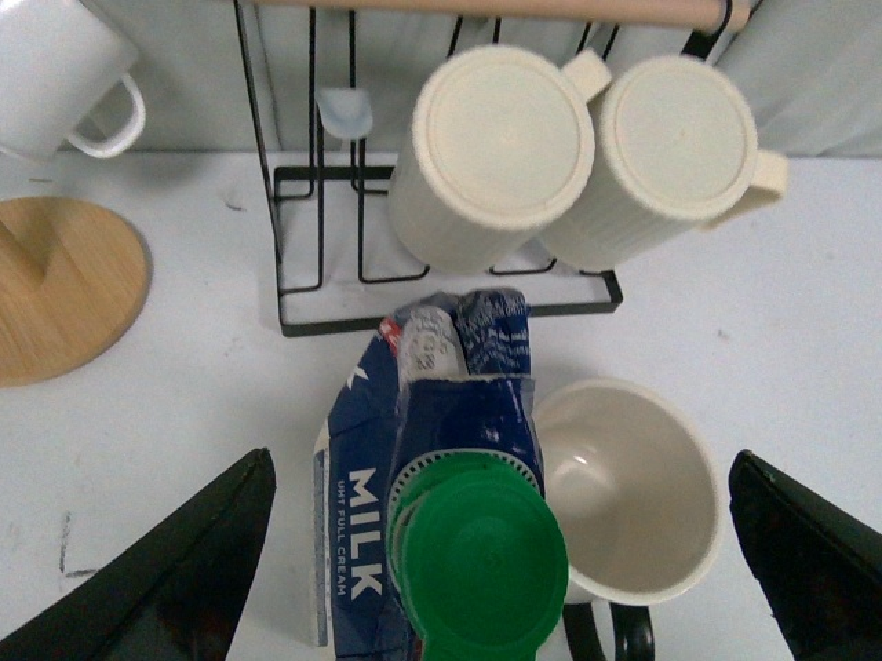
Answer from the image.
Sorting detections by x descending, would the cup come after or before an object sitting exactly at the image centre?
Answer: Before
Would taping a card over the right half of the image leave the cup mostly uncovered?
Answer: No
